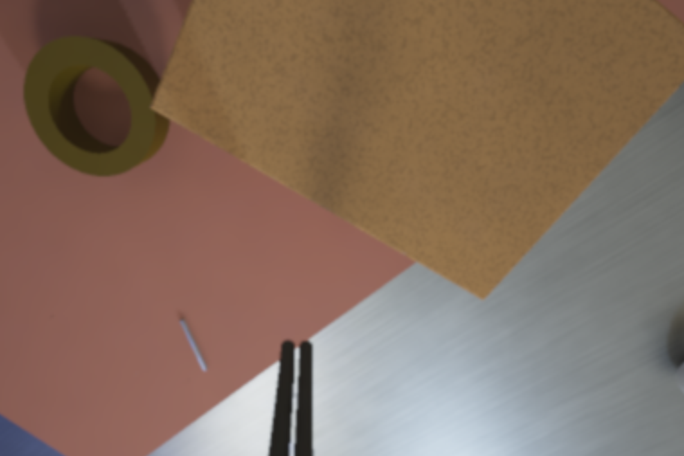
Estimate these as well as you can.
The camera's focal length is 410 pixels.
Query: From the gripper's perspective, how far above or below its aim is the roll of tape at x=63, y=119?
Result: 0.052 m up.
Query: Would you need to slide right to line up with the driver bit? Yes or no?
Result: No.
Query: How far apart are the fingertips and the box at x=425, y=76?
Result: 0.075 m.
